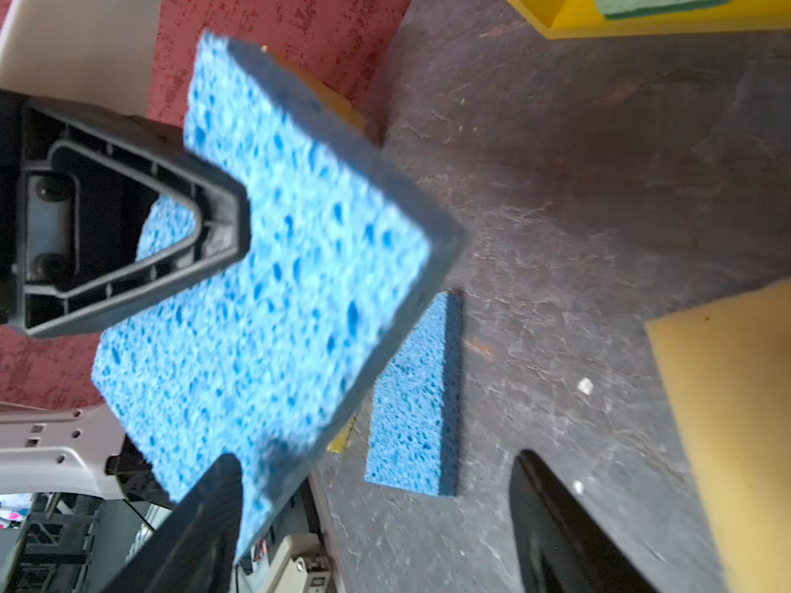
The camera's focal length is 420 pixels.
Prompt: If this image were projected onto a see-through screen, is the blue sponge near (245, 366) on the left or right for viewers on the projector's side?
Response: left

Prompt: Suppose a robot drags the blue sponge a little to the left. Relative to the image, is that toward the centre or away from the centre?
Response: away from the centre

